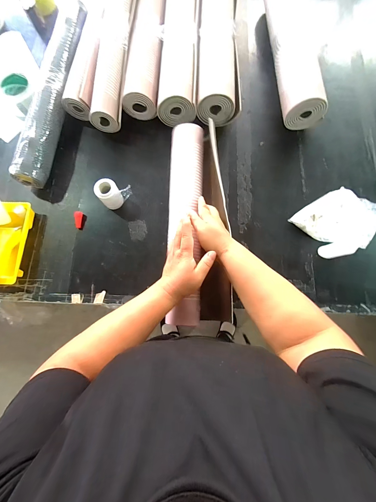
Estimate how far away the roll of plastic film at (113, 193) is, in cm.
54.9
